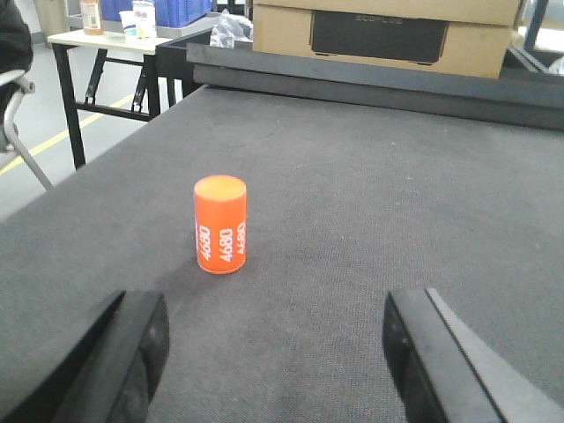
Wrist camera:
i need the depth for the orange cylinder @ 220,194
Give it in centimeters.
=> roughly 38.3cm
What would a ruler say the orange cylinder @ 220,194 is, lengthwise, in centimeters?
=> roughly 9.1cm
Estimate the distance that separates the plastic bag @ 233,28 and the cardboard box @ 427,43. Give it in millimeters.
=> roughly 808mm
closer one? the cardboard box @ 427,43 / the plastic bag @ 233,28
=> the cardboard box
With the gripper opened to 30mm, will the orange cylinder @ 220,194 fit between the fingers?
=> no
